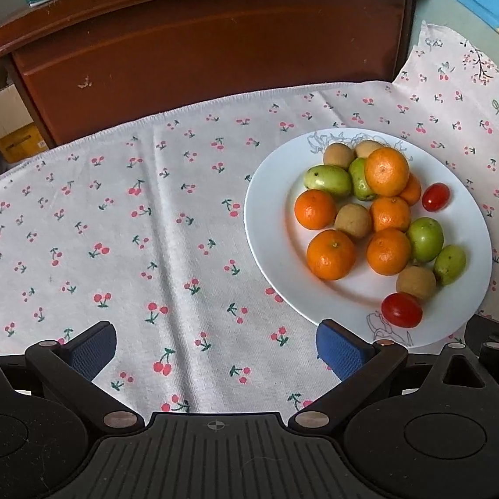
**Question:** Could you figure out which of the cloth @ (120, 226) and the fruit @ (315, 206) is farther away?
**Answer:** The cloth.

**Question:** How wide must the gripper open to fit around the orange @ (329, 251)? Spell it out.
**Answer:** Three centimetres.

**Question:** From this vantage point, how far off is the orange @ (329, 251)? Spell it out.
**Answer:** Twenty centimetres.

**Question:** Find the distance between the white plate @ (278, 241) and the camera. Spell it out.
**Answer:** Twenty-two centimetres.

